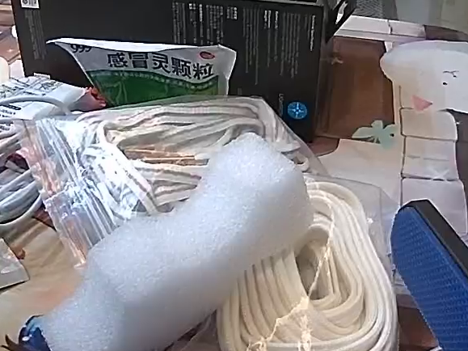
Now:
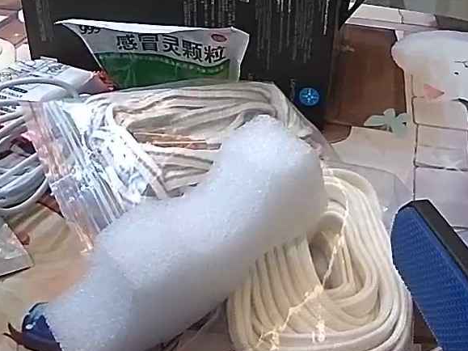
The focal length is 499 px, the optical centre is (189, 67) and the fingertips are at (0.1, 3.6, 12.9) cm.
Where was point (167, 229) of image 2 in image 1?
[156, 244]
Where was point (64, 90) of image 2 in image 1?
[56, 107]
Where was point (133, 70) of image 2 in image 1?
[124, 87]
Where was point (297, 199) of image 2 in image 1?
[282, 214]
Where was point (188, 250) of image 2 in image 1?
[177, 264]
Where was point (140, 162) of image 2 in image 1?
[130, 178]
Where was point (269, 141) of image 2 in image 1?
[254, 159]
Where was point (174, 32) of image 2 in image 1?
[163, 50]
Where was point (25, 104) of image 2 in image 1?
[19, 122]
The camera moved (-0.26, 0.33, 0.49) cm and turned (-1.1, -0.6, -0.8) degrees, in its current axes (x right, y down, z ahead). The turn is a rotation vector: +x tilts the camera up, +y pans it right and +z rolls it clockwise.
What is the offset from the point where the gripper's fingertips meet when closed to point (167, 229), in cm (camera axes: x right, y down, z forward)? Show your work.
In image 1: (156, 244)
Lens distortion: small
Corrected for the turn = (156, 244) rotated by (1.1, 0.6, 0.8) degrees = (159, 233)
Disparity in x = 159 − 167 = -8 px, too small to triangulate
Depth by eye ≈ 12.8 cm
Right of the camera = (x − centre x) × depth / focal length = (167 − 189) × 12.8 / 499 = -0.6 cm
Down from the camera = (y − centre y) × depth / focal length = (229 − 67) × 12.8 / 499 = 4.2 cm
From the fingertips = (right, down, depth) − fingertips = (-0.6, 4.2, 12.8) − (0.1, 3.6, 12.9) = (-0.7, 0.6, -0.1) cm
Is that point where the fingertips would close? yes
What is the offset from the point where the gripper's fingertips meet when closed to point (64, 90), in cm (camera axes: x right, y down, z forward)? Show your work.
In image 1: (56, 107)
Lens distortion: small
Corrected for the turn = (56, 107) rotated by (1.1, 0.6, 0.8) degrees = (61, 95)
Disparity in y = 95 − 90 = 5 px, too small to triangulate
Depth by eye ≈ 23.4 cm
Right of the camera = (x − centre x) × depth / focal length = (64 − 189) × 23.4 / 499 = -5.9 cm
Down from the camera = (y − centre y) × depth / focal length = (90 − 67) × 23.4 / 499 = 1.1 cm
From the fingertips = (right, down, depth) − fingertips = (-5.9, 1.1, 23.4) − (0.1, 3.6, 12.9) = (-6.0, -2.5, 10.5) cm
Is that point where the fingertips would close? no
